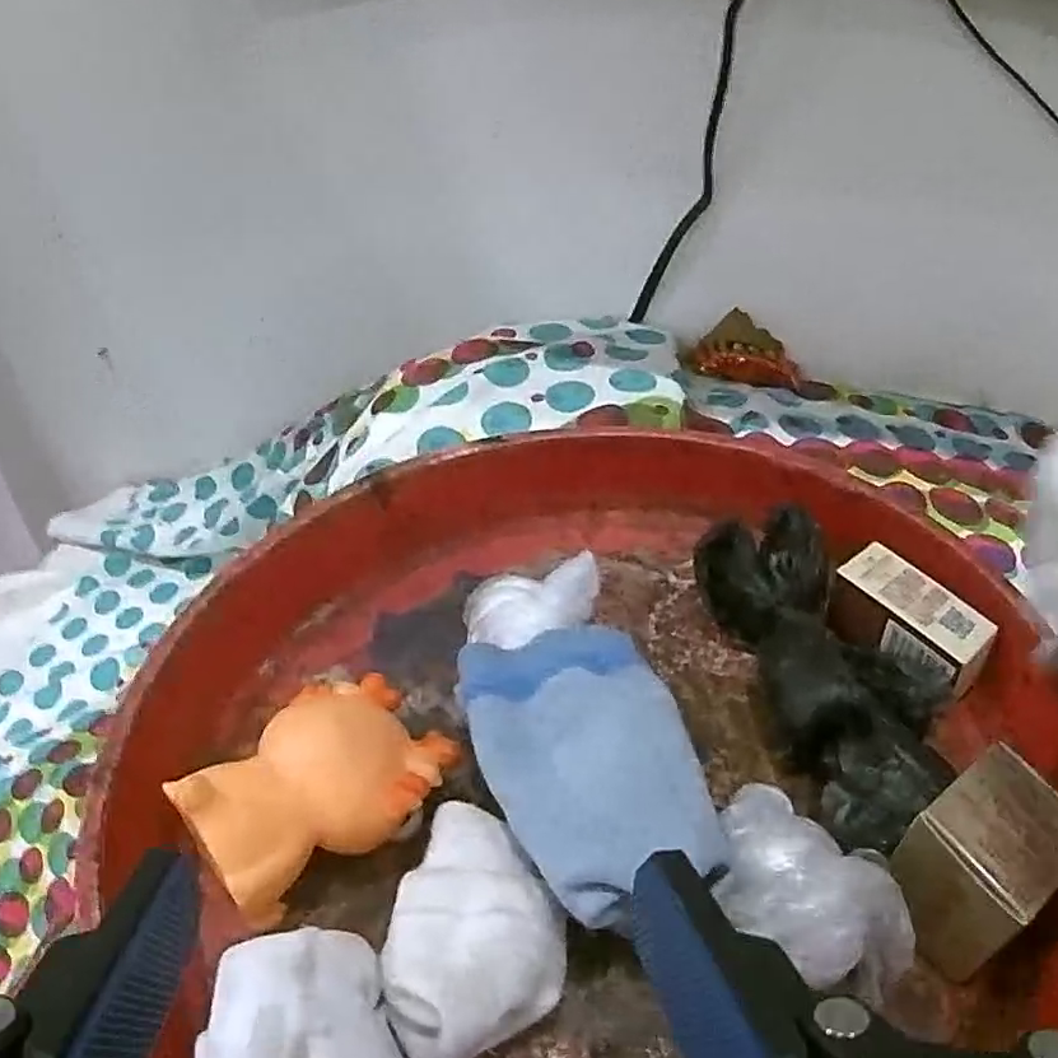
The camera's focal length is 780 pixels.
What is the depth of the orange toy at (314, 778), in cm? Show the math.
Actual size ≈ 4.9 cm
Edges: (271, 717), (367, 851)
Size in pixels = √((367 - 271)² + (851 - 717)²) = 165 px
Distance from the camera = focal length × actual size / size in pixels = 780 × 4.9 / 165 = 23.2 cm
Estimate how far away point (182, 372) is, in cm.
59.5
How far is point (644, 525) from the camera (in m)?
0.326
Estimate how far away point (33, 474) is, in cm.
77.6
